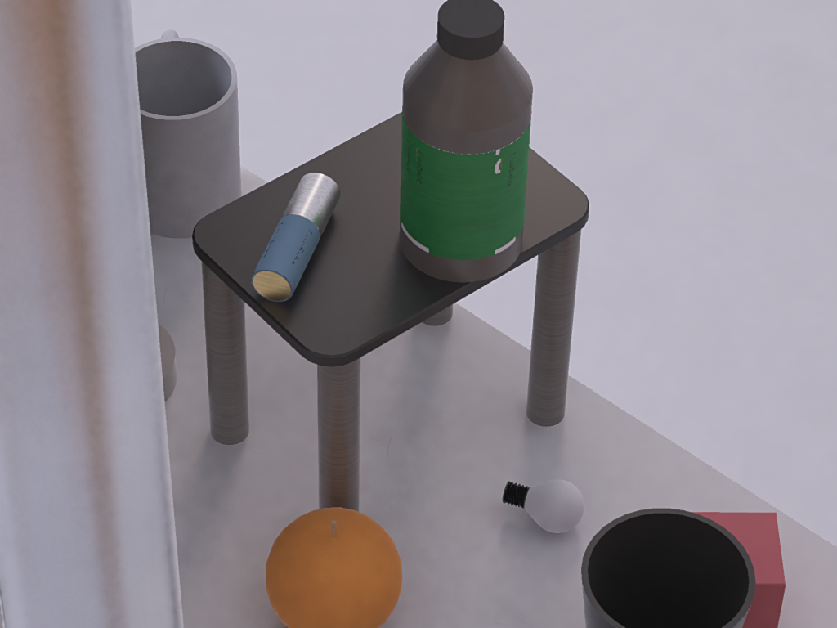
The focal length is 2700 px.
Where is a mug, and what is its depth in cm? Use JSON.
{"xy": [190, 143], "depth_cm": 146.6}
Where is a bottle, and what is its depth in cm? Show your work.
Location: (465, 148)
Edge pixels: (402, 139), (529, 143)
Apparent span = √((529 - 402)² + (143 - 139)²) = 127 px
True span ≈ 5.9 cm
Distance = focal length × true span / apparent span = 2700 × 5.9 / 127 = 125.4 cm
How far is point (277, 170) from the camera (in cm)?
259.0
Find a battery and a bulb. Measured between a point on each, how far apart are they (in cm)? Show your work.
Battery: pixel (296, 237), depth ≈ 127.8 cm
Bulb: pixel (548, 504), depth ≈ 135.8 cm
Offset in the image plane ≈ 18.0 cm
Depth offset = 135.8 - 127.8 = 8.0 cm
Distance = √(offset in the image plane² + depth offset²) = √(18.0² + 8.0²) = 19.7 cm
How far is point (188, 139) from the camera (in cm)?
146.4
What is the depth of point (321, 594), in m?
1.282
